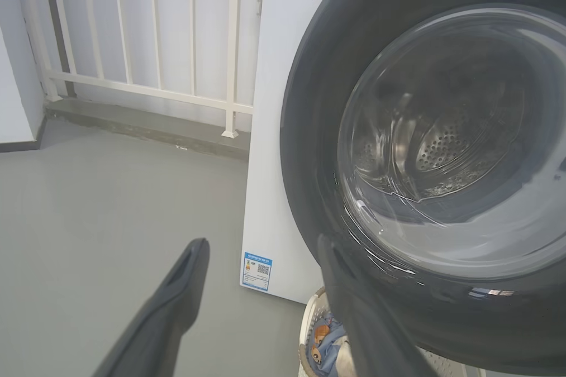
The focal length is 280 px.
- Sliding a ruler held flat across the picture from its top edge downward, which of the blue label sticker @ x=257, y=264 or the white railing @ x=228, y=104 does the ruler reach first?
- the white railing
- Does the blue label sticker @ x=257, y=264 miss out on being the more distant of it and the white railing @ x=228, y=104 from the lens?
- yes
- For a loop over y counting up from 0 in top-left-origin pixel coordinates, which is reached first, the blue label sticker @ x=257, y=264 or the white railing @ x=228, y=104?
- the white railing
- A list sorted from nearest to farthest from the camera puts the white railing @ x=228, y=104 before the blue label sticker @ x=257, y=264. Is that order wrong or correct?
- wrong
